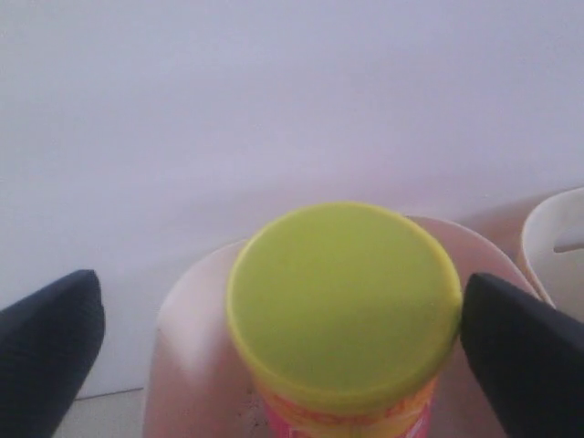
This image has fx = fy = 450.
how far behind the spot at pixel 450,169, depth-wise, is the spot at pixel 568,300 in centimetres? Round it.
From the viewpoint, the spot at pixel 568,300 is farther than the spot at pixel 450,169 by approximately 7 centimetres.

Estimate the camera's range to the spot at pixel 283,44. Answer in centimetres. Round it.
The image puts the spot at pixel 283,44 at a depth of 19 centimetres.

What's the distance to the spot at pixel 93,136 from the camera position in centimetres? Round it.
As far as I can tell, the spot at pixel 93,136 is 20 centimetres from the camera.

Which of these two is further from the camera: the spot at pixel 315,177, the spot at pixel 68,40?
Out of the spot at pixel 315,177 and the spot at pixel 68,40, the one further from the camera is the spot at pixel 315,177.

